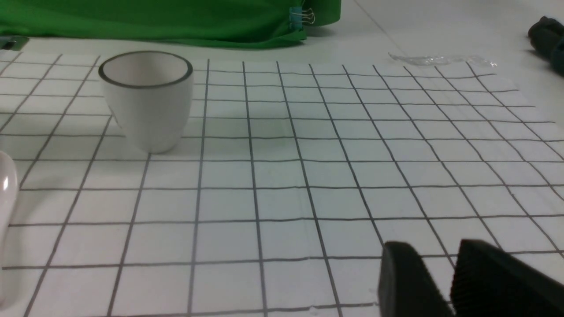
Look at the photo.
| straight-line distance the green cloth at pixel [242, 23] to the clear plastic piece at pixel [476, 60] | 0.373 m. |
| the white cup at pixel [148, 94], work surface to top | 0.077 m. |
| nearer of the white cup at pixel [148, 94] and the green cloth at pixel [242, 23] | The white cup. |
